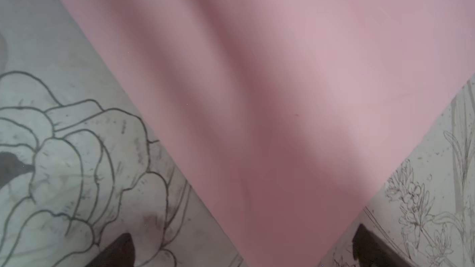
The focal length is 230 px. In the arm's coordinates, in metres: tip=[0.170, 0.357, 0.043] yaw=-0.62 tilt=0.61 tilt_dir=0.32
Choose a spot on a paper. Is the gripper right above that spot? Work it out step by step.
Paper: pixel (290, 44)
Going straight down, the gripper lands at: (220, 216)
Offset right in the image ≈ 0.042 m
Offset up in the image ≈ 0.091 m
Image right, in the arm's axes = (cos(yaw), sin(yaw)) = (cos(-0.62), sin(-0.62)) = (0.814, -0.581)
Image up, in the arm's axes = (-sin(yaw), cos(yaw)) = (0.581, 0.814)
Move = offset right × image right + offset up × image up = 0.042 × (0.814, -0.581) + 0.091 × (0.581, 0.814) = (0.087, 0.050) m
New position = tip + move = (0.170, 0.357) + (0.087, 0.050) = (0.257, 0.407) m
Distance to move = √(0.087² + 0.050²) = 0.100 m
Lined up (within 0.02 m)? 0.100 ≥ 0.02, so no
